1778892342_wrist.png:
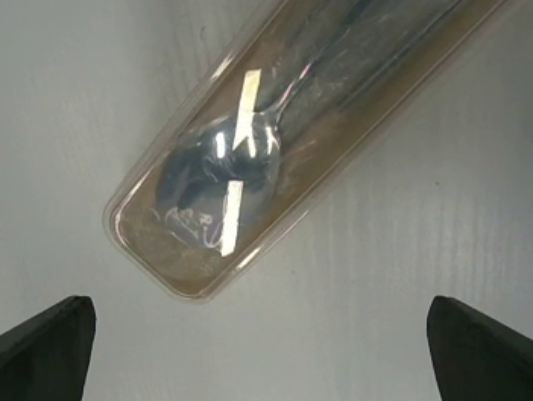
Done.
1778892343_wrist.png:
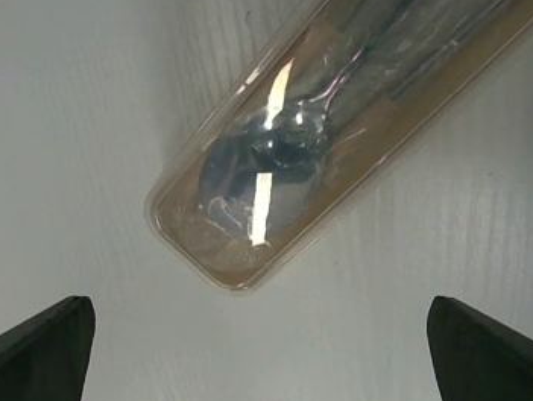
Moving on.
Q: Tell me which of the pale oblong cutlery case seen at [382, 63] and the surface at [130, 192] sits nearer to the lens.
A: The pale oblong cutlery case seen at [382, 63]
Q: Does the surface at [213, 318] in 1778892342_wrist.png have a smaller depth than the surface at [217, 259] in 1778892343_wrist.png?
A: No
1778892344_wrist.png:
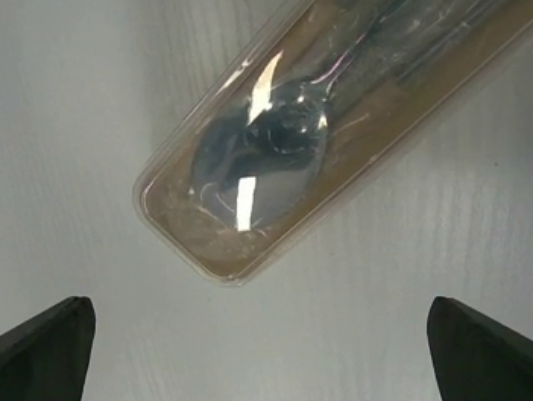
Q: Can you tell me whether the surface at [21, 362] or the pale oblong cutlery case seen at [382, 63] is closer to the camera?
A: The surface at [21, 362]
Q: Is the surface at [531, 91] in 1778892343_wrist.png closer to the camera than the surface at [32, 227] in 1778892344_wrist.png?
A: Yes
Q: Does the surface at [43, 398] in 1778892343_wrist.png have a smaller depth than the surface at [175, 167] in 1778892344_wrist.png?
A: Yes
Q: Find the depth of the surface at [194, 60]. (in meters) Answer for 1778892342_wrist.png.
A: 0.204 m
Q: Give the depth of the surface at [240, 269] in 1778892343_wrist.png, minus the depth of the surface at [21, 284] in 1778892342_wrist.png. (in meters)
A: -0.060 m
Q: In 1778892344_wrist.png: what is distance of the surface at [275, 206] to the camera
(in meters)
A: 0.183 m
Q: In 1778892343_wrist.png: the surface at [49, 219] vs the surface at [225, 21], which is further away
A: The surface at [49, 219]
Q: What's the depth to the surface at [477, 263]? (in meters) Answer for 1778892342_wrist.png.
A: 0.204 m
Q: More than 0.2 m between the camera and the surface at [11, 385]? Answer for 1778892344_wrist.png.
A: No
